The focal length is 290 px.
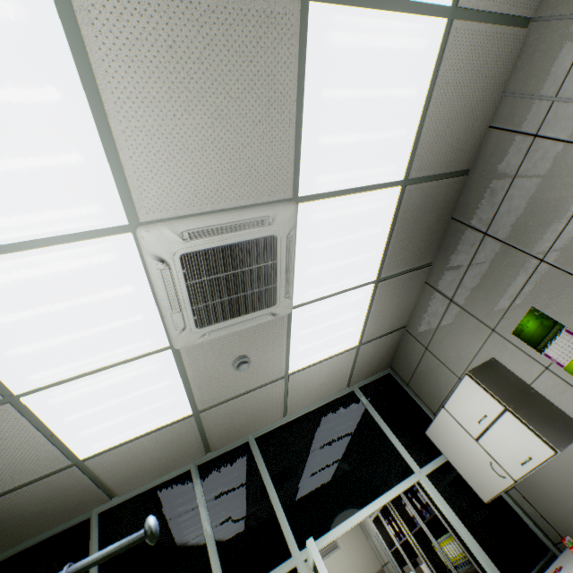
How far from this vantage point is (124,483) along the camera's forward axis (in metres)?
2.96

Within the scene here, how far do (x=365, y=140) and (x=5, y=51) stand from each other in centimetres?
180

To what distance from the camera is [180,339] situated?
2111 millimetres

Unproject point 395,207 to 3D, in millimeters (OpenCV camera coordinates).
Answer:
(925, -674, 2438)

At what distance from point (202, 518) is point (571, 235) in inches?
161

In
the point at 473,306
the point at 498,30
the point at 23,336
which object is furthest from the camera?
the point at 473,306

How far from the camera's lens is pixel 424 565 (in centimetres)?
405

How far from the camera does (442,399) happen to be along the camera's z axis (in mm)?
3627

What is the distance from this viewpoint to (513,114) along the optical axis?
7.29 ft

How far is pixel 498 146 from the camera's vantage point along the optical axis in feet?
7.77

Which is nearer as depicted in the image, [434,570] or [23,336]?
[23,336]

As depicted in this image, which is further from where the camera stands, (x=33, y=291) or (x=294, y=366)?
(x=294, y=366)

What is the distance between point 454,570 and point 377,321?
3011mm

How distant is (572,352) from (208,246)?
289 cm

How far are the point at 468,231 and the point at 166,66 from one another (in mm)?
2782

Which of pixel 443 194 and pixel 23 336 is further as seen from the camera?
pixel 443 194

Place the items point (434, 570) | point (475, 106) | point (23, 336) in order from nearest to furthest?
point (23, 336) → point (475, 106) → point (434, 570)

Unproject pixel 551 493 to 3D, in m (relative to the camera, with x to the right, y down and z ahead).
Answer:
(2.50, 1.95, 2.70)

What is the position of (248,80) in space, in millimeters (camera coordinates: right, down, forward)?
(-190, -1030, 1430)

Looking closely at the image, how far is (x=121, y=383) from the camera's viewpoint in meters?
2.17

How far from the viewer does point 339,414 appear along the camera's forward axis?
384 centimetres

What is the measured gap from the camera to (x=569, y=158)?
6.56 ft

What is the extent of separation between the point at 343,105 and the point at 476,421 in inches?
118
